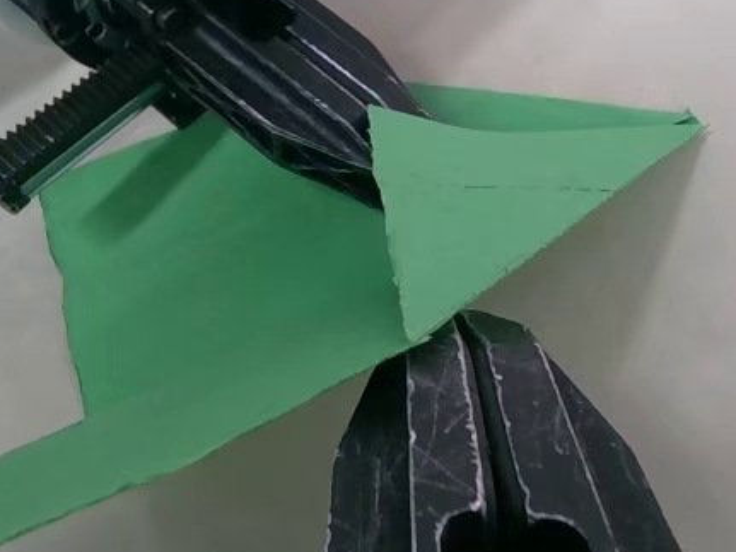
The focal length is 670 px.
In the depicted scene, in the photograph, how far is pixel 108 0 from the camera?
140 mm

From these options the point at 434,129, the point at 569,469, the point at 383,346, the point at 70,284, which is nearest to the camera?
the point at 569,469

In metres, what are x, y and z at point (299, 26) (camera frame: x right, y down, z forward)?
(-0.015, -0.054, 0.144)

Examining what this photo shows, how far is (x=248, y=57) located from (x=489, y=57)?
68mm

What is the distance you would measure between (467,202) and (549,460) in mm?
54

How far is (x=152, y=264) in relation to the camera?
0.173 m

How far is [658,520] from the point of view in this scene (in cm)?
6.0

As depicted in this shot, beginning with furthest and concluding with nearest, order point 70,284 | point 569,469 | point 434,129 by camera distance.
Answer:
point 70,284 > point 434,129 > point 569,469

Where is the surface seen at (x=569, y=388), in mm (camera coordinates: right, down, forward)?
(22, 12, 71)

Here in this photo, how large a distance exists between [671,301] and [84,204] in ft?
0.496

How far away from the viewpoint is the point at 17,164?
14.3cm

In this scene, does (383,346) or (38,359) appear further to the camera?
(38,359)

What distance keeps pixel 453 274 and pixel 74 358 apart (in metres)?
0.115

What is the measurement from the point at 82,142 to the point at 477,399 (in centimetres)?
11.6

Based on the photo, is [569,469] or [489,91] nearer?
[569,469]

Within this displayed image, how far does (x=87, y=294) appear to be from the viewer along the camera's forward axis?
17.5 centimetres

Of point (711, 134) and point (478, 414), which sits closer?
point (478, 414)

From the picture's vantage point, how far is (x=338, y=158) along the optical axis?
135 mm

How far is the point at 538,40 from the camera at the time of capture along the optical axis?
17.2cm

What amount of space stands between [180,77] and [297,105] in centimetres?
3.0

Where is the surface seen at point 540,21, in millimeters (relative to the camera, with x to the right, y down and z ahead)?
(47, -69, 176)

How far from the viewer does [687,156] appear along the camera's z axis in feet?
0.466

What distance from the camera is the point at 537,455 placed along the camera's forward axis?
63 millimetres
